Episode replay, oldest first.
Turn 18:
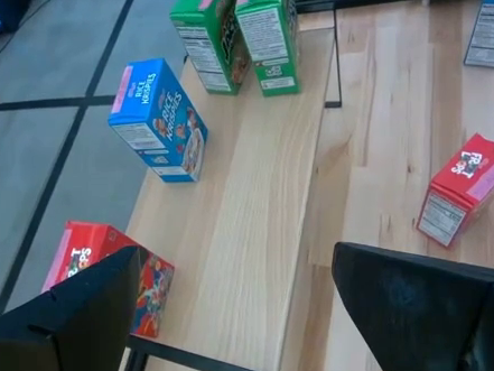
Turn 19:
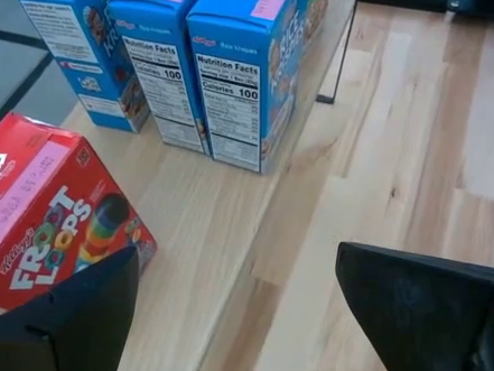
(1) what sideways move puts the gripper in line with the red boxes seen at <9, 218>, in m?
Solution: left by 0.082 meters
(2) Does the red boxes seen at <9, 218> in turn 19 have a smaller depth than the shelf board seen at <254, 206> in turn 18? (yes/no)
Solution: yes
